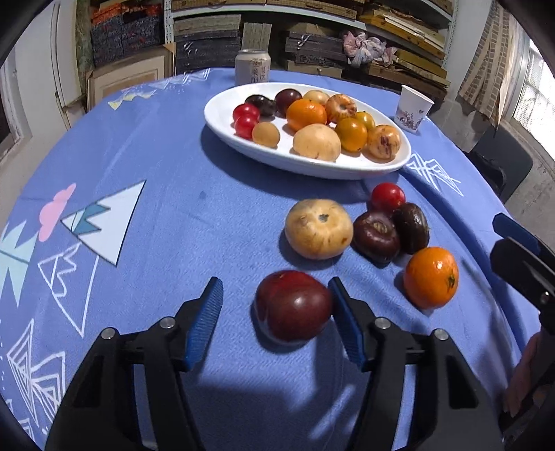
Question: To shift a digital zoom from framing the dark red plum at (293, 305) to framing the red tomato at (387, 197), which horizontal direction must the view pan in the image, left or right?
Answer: Right

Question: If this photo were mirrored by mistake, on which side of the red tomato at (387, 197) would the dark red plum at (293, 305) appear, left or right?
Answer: Right

